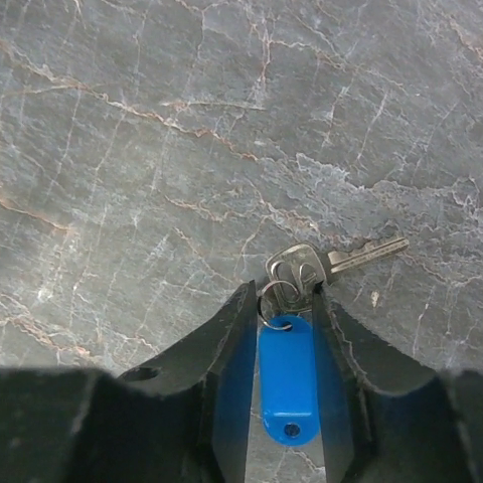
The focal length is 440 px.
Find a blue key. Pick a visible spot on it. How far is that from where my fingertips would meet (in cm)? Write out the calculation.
Where the fingertips would meet: pixel (284, 292), depth ≈ 15.0 cm
Blue key: pixel (286, 346), depth ≈ 15.7 cm
Ahead = object depth − fingertip depth = 15.7 − 15.0 = 0.7 cm
Right of the fingertips ≈ 0.1 cm
Down from the fingertips ≈ 2.1 cm
Total distance = √(ahead² + right² + down²) = √(0.7² + 0.1² + 2.1²) = 2.2 cm
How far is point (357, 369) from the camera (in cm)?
7.6
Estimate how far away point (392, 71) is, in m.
0.159
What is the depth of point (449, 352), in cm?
16.7
